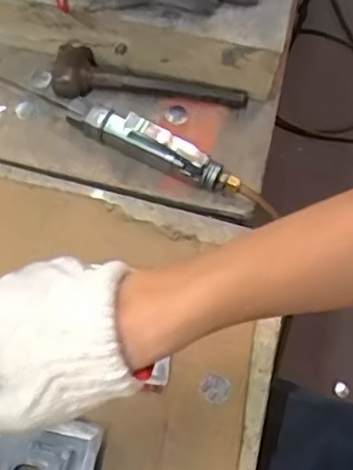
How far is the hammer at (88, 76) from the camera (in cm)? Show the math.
Edges: (51, 83), (247, 93)
Real span across the view ~ 19.3 cm
Span in the image = sqrt((247 - 51)**2 + (93 - 83)**2) = 196 px
Focal length ~ 620 px
Distance = focal length * real span / span in the image = 620 * 19.3 / 196 = 61.1 cm
